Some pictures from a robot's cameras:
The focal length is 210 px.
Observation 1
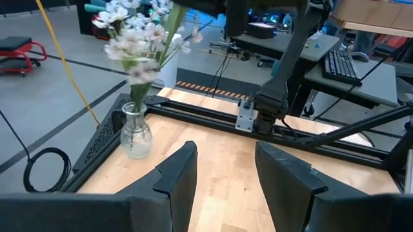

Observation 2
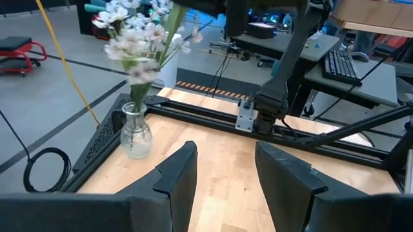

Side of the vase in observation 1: left.
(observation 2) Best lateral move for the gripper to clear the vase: right.
